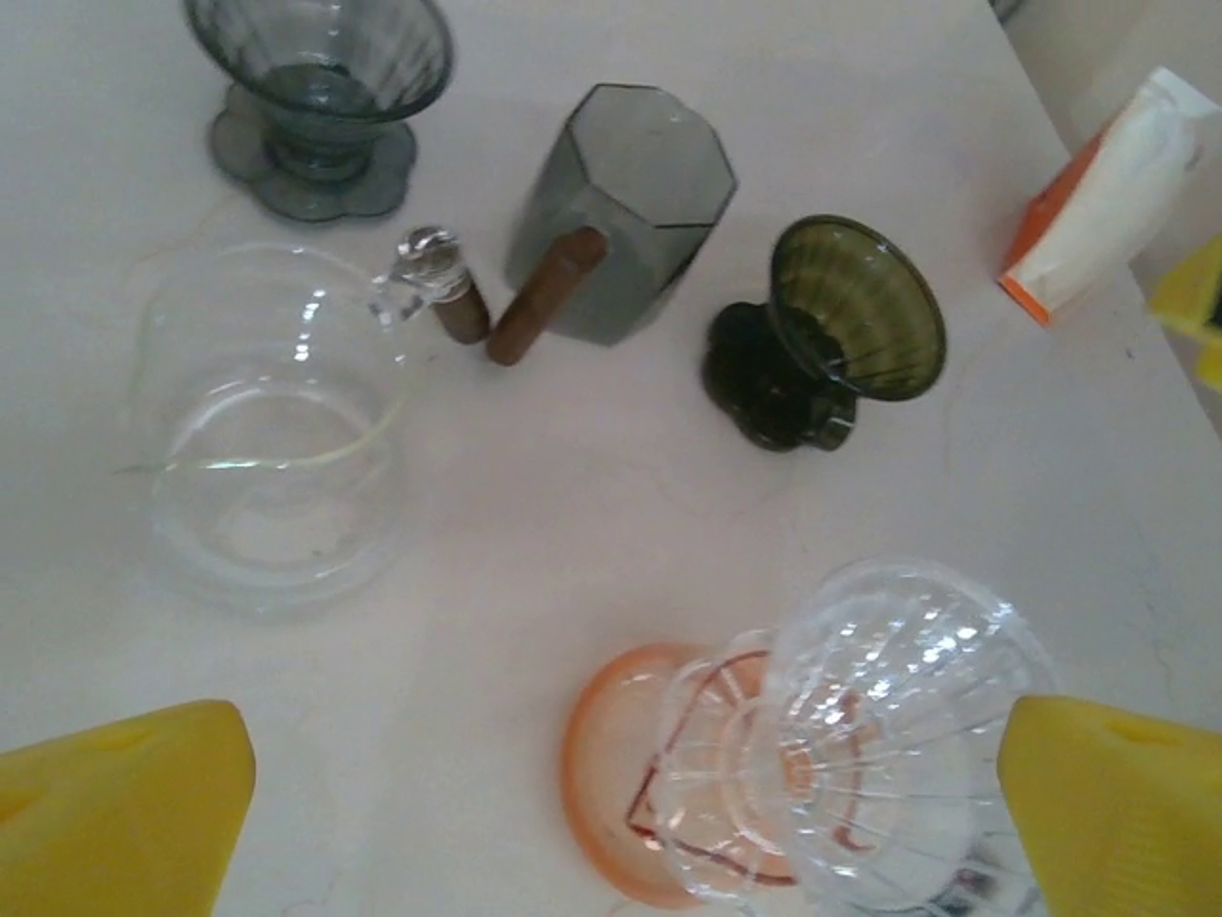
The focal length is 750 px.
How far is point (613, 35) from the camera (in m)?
0.502
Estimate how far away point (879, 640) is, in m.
0.217
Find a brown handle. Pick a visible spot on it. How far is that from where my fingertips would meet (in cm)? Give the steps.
Where the fingertips would meet: pixel (624, 737), depth ~ 9.4 cm
Brown handle: pixel (575, 253), depth ~ 29.7 cm
Ahead = object depth - fingertip depth = 29.7 - 9.4 = 20.3 cm
Right of the fingertips ~ -1.6 cm
Down from the fingertips ~ -11.6 cm
Distance = sqrt(ahead**2 + right**2 + down**2) = sqrt(20.3**2 + (-1.6)**2 + (-11.6)**2) = 23.4 cm
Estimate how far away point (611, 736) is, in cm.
32.2
